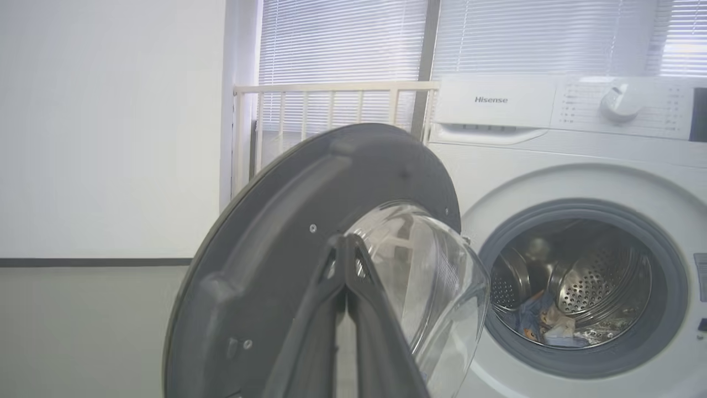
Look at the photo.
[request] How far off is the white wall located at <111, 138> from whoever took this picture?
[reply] 1.26 meters
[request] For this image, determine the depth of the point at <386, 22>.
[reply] 1.70 meters
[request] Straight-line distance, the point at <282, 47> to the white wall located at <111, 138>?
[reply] 1.33 meters
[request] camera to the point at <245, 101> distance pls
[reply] 1.95 meters
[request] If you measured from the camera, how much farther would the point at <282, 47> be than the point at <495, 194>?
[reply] 1.50 meters
